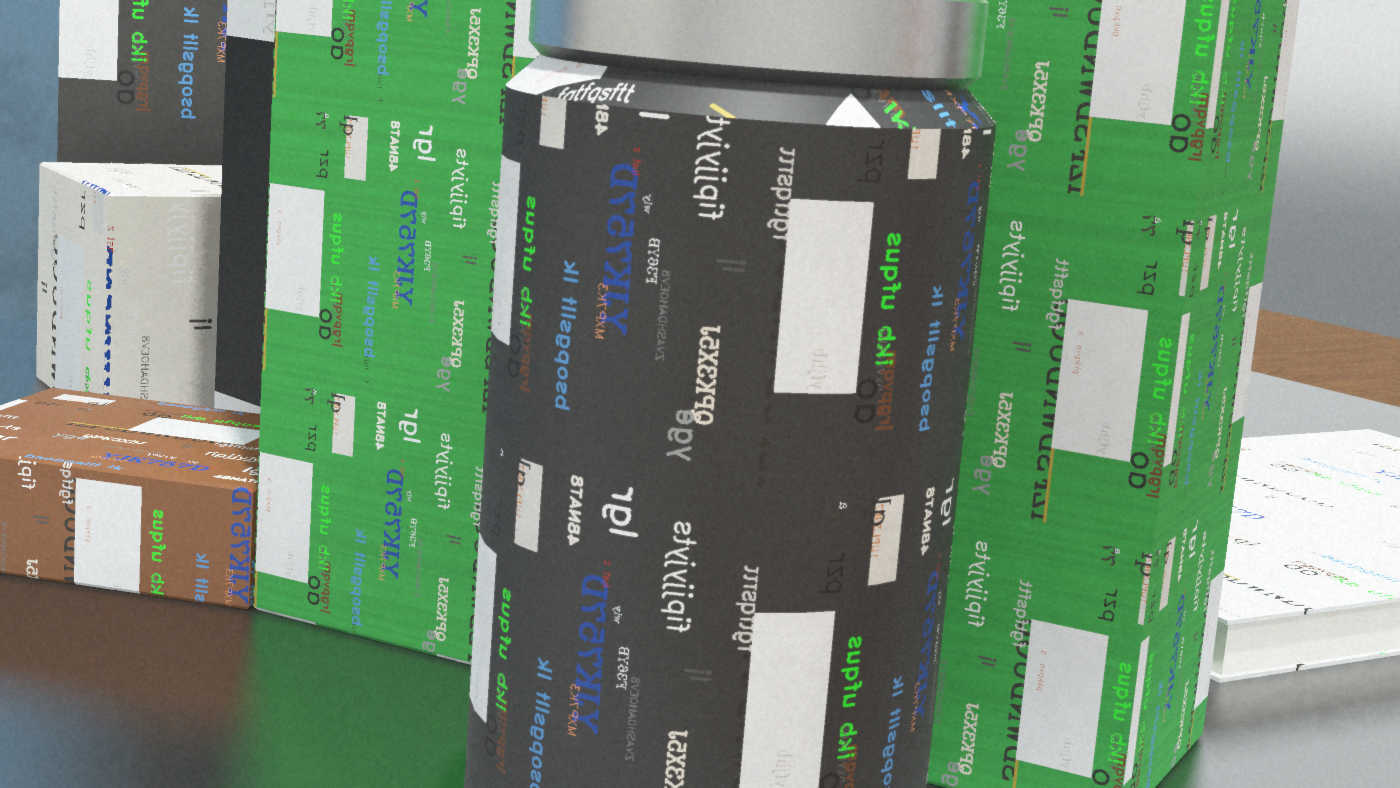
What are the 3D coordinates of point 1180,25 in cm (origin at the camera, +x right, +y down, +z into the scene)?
(8.0, -6.1, 34.9)

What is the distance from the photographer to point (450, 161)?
42.0cm

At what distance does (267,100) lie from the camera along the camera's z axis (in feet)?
1.766

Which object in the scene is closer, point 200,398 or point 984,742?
point 984,742

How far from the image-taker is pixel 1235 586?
1.602 feet

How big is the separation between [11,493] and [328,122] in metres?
0.115

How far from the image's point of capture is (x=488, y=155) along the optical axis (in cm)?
41.6

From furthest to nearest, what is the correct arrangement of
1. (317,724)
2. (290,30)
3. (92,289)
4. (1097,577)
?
(92,289)
(290,30)
(317,724)
(1097,577)

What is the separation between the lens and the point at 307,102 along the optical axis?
434mm

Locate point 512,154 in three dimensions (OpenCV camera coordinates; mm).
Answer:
(-28, -36, 313)

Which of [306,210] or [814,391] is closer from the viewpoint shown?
[814,391]

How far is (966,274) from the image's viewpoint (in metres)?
0.314

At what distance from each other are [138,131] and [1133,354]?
1.428 feet

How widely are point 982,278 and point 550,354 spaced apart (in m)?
0.098

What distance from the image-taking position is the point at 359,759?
1.250 feet

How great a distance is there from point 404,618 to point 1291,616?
19.8 centimetres

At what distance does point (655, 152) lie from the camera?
29.2cm
